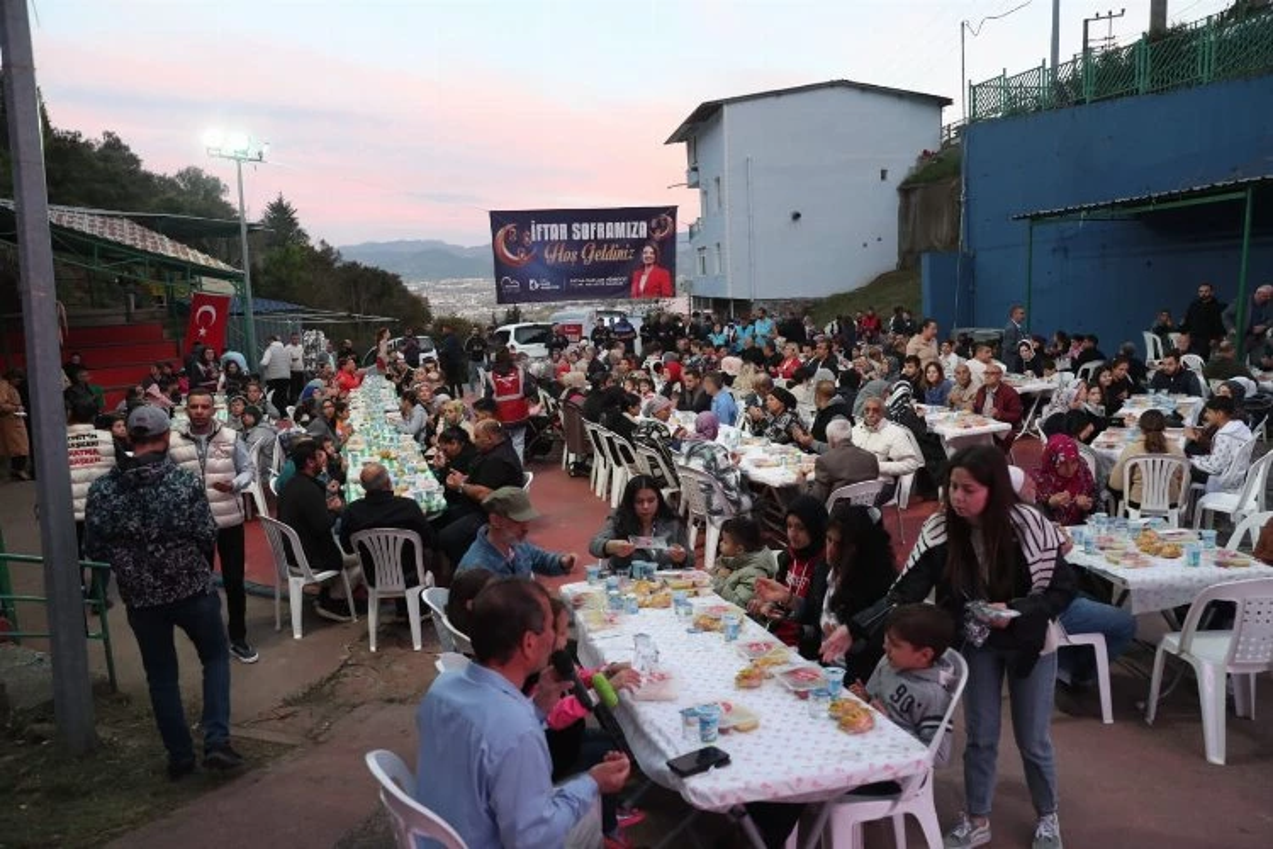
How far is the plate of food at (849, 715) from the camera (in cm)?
318.6
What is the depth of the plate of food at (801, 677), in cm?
350.6
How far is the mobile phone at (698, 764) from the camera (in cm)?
290.2
